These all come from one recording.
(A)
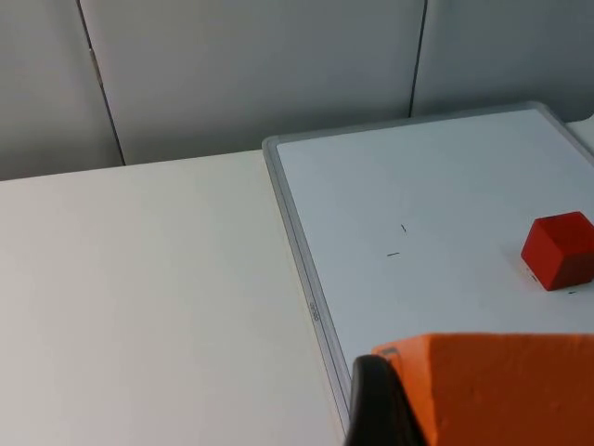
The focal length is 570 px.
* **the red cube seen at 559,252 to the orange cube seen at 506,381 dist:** 46.1cm.
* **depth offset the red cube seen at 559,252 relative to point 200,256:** -8.4cm.
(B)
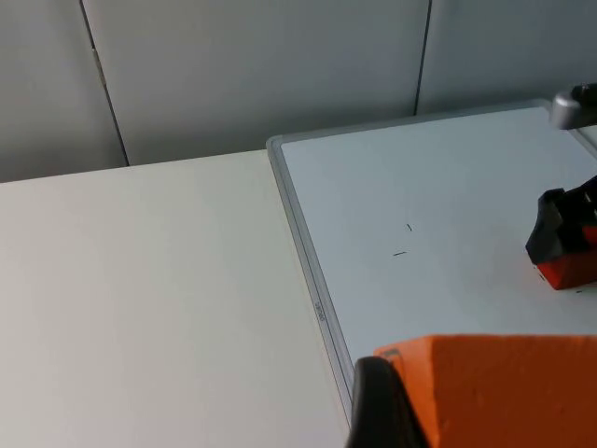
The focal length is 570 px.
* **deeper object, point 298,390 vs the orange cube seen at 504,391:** Point 298,390.
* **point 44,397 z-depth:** 48.4cm.
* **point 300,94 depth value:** 74.6cm.
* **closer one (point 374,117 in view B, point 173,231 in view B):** Point 173,231 in view B.
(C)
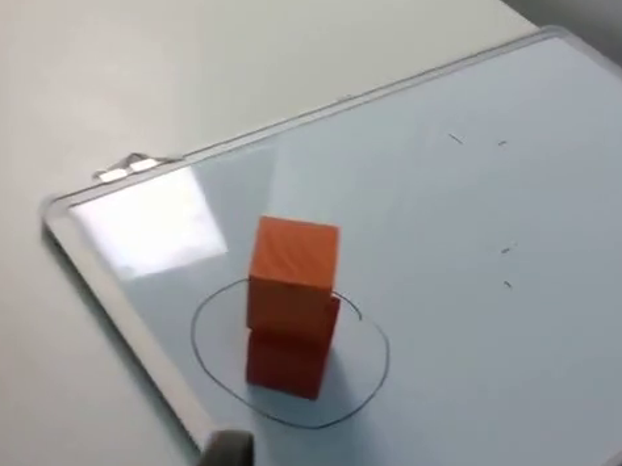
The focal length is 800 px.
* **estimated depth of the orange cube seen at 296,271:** 45.5cm.
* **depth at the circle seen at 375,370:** 54.0cm.
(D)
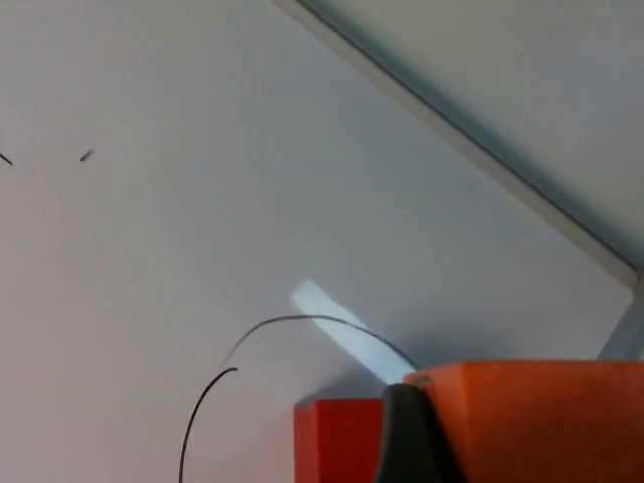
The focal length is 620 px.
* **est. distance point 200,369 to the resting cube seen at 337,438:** 8.2cm.
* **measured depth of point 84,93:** 31.5cm.
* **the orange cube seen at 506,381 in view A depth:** 9.8cm.
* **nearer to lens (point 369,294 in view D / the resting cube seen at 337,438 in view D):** The resting cube seen at 337,438 in view D.
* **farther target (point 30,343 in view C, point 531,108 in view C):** Point 531,108 in view C.
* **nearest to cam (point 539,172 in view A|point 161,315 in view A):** Point 161,315 in view A.
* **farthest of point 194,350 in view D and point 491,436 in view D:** Point 194,350 in view D.
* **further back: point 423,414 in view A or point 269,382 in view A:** Point 269,382 in view A.
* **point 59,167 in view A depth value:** 76.1cm.
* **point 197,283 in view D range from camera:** 29.1cm.
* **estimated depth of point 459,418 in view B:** 9.2cm.
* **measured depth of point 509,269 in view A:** 56.7cm.
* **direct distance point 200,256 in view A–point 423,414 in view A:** 51.5cm.
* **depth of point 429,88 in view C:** 78.1cm.
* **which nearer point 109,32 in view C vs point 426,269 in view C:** Point 426,269 in view C.
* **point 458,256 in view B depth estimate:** 58.0cm.
